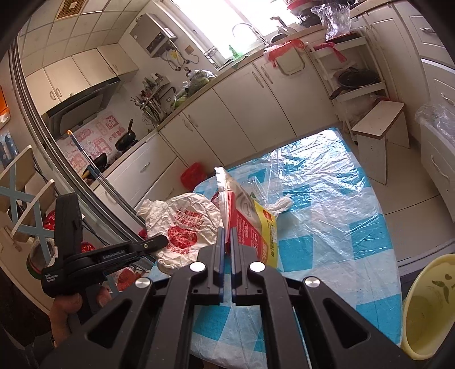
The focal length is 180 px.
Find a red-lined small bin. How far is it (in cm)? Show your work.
Position in the image: (195, 174)
Edges: (183, 185), (203, 167)
Apparent size = √((203 - 183)² + (185 - 167)²) = 27 px
True size ≈ 25.2 cm
Depth = focal length · true size / apparent size = 180 · 25.2 / 27 = 168.0 cm
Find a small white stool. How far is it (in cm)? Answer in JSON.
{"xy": [372, 151], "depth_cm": 55.6}
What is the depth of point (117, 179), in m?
1.177
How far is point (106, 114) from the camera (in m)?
1.627
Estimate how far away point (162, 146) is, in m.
1.614
